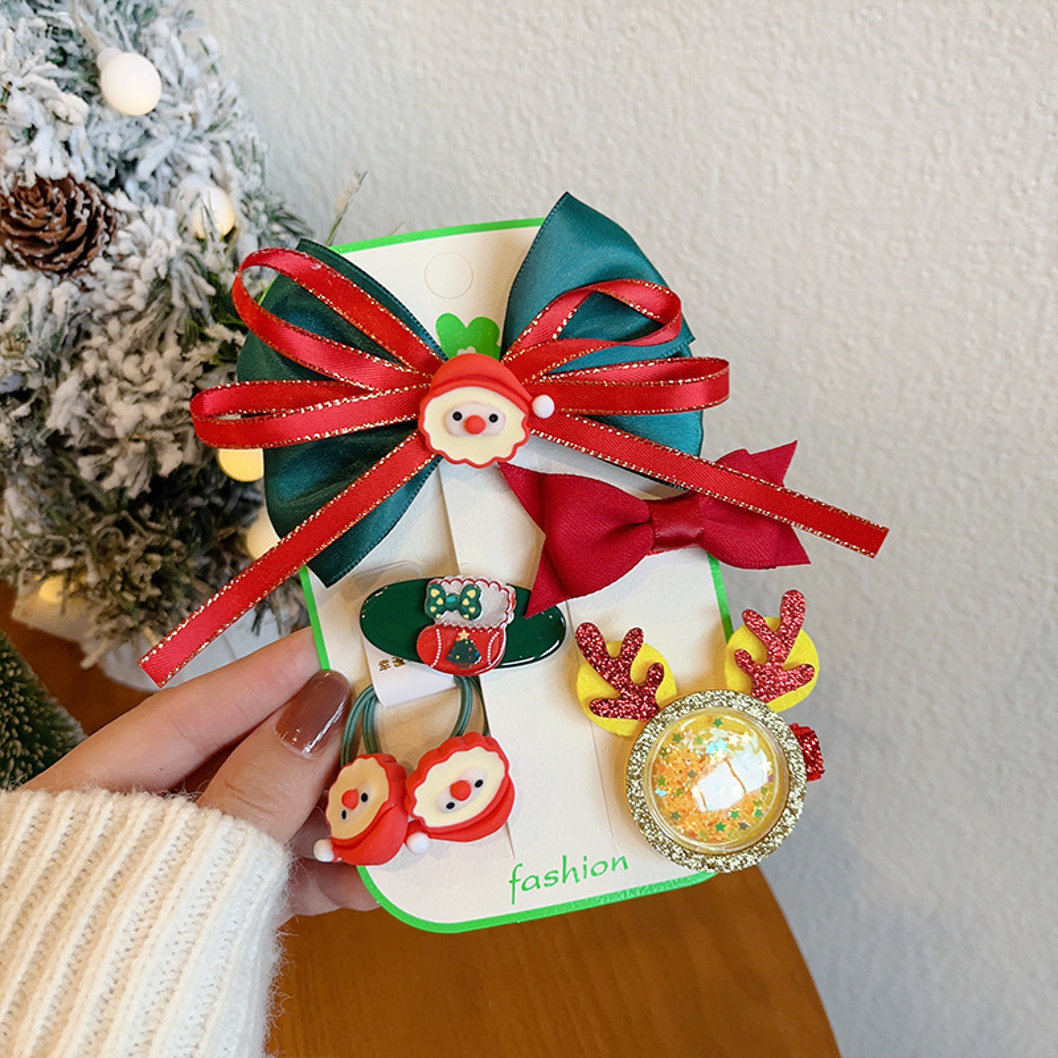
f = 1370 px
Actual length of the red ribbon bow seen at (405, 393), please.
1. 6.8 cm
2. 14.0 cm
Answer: 2
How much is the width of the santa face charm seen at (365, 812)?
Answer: 2.3 cm
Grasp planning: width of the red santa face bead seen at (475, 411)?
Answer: 2.3 cm
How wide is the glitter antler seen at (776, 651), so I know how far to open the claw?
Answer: 1.7 cm
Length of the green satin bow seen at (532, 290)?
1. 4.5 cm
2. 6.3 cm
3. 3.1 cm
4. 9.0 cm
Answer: 4
